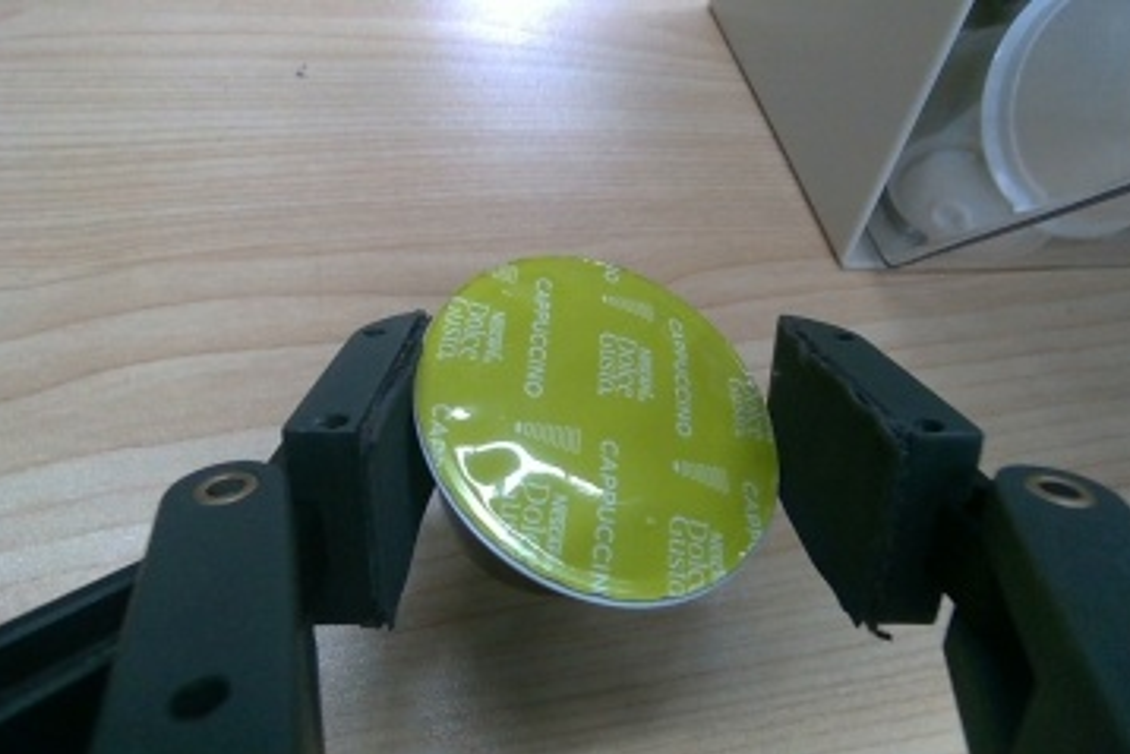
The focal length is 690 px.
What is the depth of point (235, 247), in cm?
15.4
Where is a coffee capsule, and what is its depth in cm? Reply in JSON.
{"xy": [601, 395], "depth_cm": 8.2}
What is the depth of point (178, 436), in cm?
12.9
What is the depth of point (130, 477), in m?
0.12
